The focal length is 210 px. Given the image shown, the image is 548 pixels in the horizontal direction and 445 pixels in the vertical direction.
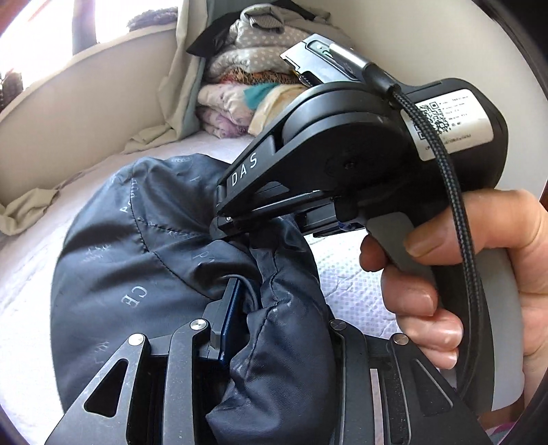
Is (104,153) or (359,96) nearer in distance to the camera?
(359,96)

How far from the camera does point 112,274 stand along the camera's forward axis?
0.112 metres

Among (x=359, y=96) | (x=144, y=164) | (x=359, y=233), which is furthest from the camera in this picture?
(x=359, y=233)

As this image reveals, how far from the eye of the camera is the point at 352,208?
0.275 feet

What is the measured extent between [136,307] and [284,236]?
0.349ft

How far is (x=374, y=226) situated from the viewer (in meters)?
0.080

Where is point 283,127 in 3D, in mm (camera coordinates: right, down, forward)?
(5, -34, 63)

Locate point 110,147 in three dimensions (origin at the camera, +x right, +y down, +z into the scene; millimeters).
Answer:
(-675, -369, 669)

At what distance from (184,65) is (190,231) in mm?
784

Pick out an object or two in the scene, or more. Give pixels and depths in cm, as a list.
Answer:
- dark padded jacket [137, 257]: 12.6 cm

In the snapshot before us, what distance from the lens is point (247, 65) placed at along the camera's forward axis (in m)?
0.455

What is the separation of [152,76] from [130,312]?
3.059 ft

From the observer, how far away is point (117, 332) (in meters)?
0.102

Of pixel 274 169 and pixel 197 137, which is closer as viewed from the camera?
pixel 274 169

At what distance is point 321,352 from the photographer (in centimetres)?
6.9

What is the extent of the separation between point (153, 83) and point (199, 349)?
3.178ft

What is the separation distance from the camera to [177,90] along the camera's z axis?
622 mm

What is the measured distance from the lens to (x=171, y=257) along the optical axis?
0.131 m
